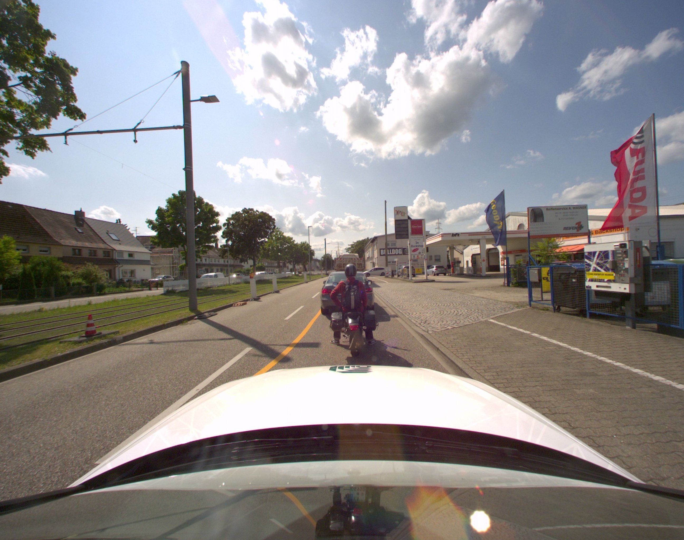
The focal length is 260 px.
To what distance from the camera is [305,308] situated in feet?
33.4

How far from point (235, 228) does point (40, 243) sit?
66.3 ft

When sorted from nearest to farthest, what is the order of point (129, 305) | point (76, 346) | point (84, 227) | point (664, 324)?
point (664, 324) → point (76, 346) → point (129, 305) → point (84, 227)

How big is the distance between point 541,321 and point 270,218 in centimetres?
3990

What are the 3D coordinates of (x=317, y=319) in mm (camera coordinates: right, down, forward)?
(-903, 1563, 7947)

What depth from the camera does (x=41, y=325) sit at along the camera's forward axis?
8.95 metres

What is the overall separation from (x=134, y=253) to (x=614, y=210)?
52.7m

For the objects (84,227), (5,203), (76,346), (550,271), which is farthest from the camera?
(84,227)

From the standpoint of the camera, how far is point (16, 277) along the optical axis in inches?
845

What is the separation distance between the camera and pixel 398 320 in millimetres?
7585

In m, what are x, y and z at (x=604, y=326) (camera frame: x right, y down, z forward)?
(5.40, 1.19, 5.36)

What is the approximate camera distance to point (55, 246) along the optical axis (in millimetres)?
29320

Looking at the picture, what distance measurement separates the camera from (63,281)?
2109 centimetres

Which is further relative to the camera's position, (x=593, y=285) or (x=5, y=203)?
(x=5, y=203)

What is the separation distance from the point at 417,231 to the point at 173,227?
74.2 ft

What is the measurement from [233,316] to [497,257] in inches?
1716

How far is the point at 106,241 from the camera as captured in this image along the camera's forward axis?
37.1 metres

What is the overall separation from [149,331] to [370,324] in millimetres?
6645

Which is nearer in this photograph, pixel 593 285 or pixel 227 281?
pixel 593 285

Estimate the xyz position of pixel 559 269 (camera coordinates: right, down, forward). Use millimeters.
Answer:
(5912, 14, 7115)

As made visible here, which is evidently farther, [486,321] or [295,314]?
[295,314]

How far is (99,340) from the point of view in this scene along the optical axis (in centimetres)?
608

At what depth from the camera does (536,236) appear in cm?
825
